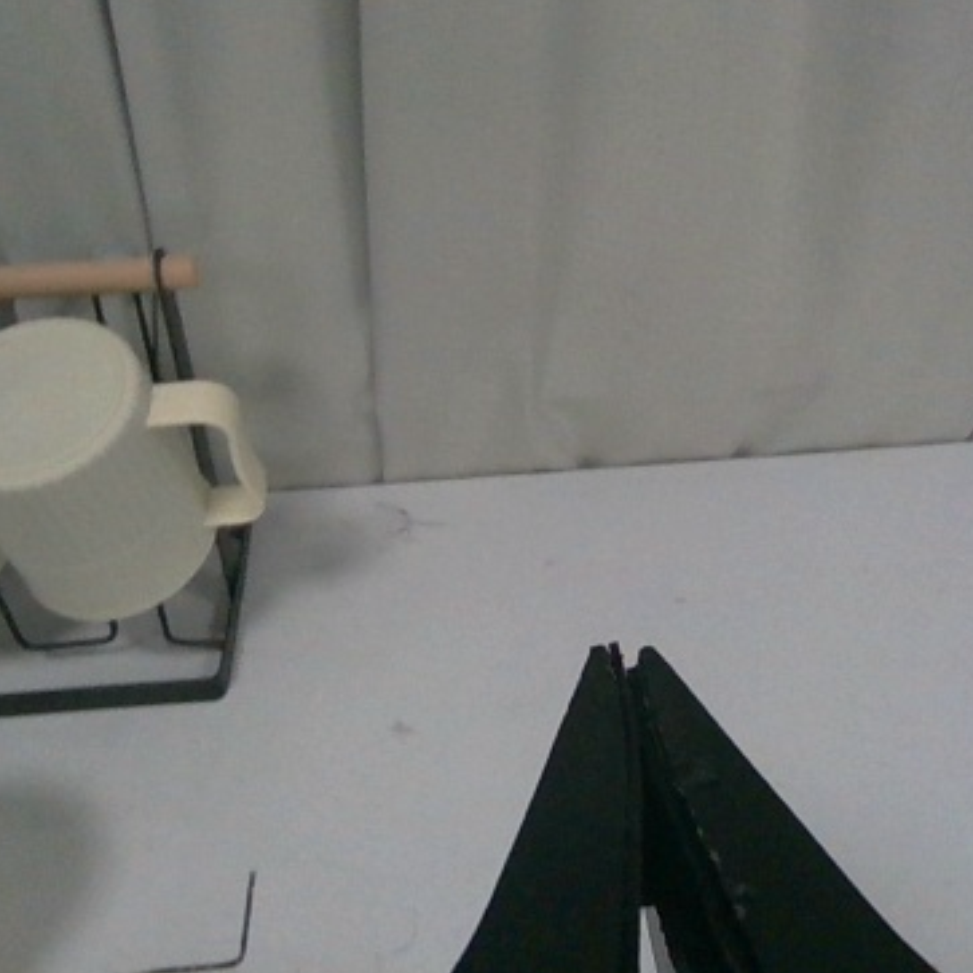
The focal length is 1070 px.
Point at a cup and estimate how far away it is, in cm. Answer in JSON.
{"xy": [49, 430], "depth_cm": 36.0}
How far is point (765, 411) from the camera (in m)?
0.58
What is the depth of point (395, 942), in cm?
36.6
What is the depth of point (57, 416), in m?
0.36
